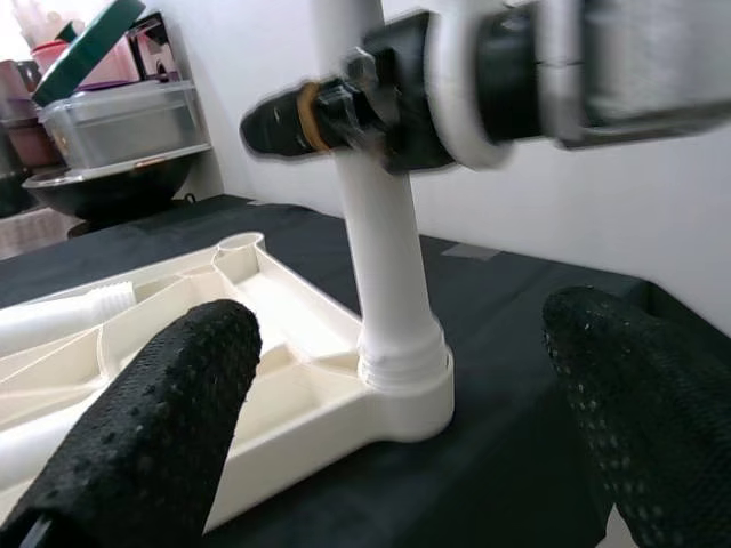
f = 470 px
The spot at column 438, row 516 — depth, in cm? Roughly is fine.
~23 cm
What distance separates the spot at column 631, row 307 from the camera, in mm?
~84 mm
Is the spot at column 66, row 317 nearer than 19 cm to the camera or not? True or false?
false
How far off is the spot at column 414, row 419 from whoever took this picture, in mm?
~255 mm
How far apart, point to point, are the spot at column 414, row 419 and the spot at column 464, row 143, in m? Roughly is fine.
~0.16 m
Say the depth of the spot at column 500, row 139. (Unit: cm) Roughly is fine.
~17 cm
